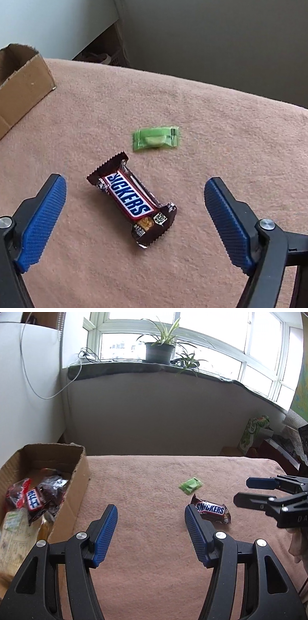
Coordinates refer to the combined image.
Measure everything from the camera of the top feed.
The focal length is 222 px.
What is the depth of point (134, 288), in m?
0.13
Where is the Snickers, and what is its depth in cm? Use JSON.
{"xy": [134, 200], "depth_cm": 16.5}
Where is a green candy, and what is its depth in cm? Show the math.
Position in the image: (156, 138)
Edges: (132, 140), (179, 136)
Apparent size = √((179 − 132)² + (140 − 136)²) = 47 px
Actual size ≈ 4.7 cm
Depth = focal length × actual size / apparent size = 222 × 4.7 / 47 = 22.2 cm
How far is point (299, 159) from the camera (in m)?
0.16
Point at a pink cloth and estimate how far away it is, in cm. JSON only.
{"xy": [258, 145], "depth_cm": 18.3}
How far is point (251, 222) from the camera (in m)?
0.07
